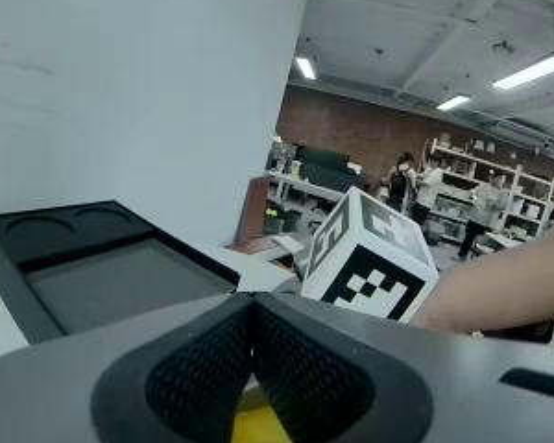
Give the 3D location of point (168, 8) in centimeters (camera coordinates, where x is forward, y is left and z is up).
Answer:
(44.2, 22.4, 44.2)

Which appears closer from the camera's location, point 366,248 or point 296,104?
point 366,248

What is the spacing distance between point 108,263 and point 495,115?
5.523m

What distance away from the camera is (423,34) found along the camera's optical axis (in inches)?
102.02

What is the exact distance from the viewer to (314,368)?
80mm

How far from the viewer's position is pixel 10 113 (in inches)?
10.06

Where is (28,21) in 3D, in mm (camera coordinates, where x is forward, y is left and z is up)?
(215, 326, 245)

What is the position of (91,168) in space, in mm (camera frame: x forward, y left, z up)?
(443, 344, 85)

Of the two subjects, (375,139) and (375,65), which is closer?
(375,65)

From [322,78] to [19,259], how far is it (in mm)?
4958

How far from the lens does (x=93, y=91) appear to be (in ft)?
1.226

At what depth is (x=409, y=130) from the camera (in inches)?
168.33

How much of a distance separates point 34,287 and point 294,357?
0.262m

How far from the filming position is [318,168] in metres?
3.421

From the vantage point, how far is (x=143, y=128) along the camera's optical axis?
1.763ft

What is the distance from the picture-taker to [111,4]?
1.044 feet

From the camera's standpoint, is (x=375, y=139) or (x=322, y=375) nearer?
(x=322, y=375)

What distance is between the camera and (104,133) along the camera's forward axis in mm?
440

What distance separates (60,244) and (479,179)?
225.07 inches

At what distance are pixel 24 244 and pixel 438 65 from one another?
441.2cm

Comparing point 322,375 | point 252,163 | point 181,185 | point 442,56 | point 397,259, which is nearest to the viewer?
point 322,375

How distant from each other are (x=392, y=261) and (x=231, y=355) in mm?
106

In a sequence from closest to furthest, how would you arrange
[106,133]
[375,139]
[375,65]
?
1. [106,133]
2. [375,65]
3. [375,139]
